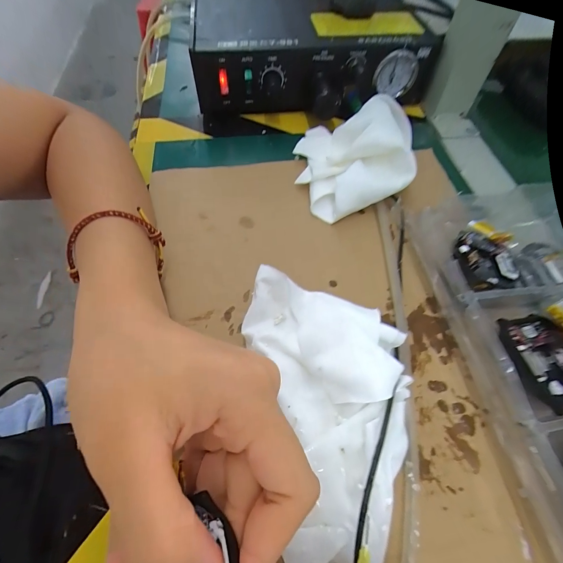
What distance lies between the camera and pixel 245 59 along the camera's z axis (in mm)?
285

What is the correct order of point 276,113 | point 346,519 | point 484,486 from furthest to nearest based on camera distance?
point 276,113 > point 484,486 > point 346,519

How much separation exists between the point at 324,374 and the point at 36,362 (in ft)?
3.819

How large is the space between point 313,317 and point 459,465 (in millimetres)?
108

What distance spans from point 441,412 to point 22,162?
0.324m

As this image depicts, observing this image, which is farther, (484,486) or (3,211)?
(3,211)

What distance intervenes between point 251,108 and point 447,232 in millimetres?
235

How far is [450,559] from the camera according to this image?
145 mm

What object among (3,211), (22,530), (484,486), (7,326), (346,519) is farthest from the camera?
(3,211)

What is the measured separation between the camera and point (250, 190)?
0.268 m

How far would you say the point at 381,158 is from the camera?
0.805 feet

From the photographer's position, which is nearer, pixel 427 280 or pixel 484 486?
pixel 484 486

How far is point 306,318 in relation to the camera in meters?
0.178

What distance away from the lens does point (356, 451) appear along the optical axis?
0.151 m

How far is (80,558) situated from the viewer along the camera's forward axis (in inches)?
5.68

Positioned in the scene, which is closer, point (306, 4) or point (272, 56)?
point (272, 56)

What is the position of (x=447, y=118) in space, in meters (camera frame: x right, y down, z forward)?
(0.175, -0.173, 0.327)

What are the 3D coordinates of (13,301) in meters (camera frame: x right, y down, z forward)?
(-0.918, 0.069, 1.060)

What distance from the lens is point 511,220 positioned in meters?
0.233

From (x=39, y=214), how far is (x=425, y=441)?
4.669 feet

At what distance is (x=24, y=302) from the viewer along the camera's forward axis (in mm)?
1057

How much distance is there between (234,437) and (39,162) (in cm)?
24.7

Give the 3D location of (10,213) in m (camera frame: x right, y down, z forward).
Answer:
(-1.003, -0.251, 1.146)
